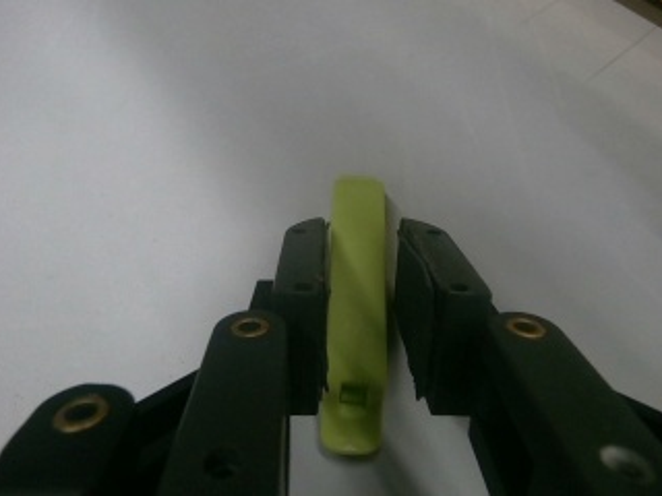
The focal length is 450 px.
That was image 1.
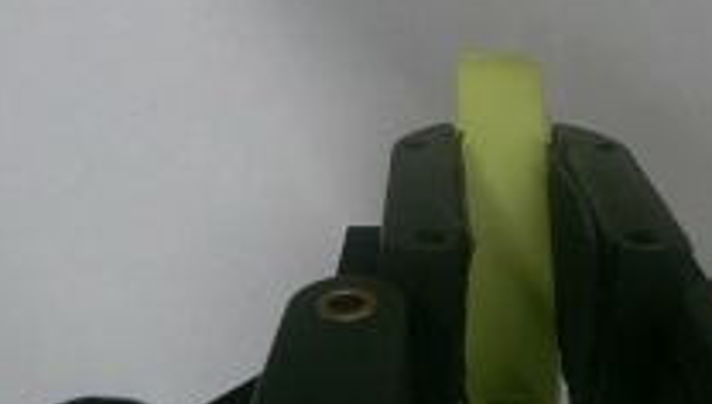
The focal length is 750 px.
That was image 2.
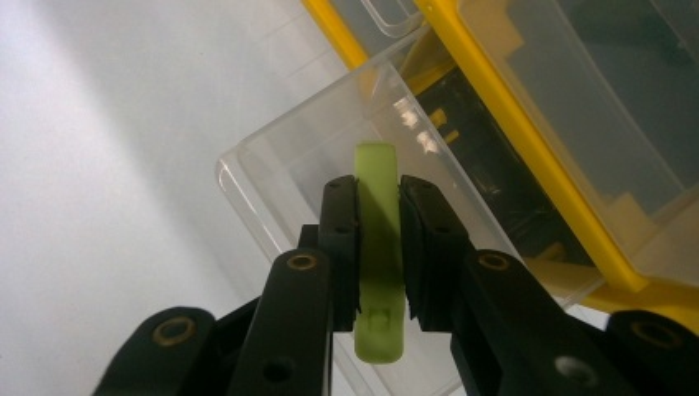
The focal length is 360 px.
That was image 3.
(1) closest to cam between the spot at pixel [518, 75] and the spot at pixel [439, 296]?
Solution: the spot at pixel [439, 296]
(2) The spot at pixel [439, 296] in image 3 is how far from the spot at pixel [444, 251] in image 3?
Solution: about 0.4 inches
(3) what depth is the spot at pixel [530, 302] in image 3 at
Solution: about 2.4 inches
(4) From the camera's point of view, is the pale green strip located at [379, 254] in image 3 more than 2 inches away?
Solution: yes
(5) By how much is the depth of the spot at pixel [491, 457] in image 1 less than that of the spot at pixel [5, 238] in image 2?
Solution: 3.0 inches
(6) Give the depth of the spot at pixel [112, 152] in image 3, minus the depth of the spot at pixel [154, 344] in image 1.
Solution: 4.7 inches
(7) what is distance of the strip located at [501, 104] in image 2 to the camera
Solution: about 3.8 inches
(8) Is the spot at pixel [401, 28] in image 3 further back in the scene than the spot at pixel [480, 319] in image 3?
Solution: yes
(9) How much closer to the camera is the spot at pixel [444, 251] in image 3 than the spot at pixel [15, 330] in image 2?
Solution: 2.3 inches
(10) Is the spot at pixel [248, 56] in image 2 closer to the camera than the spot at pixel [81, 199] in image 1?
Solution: no
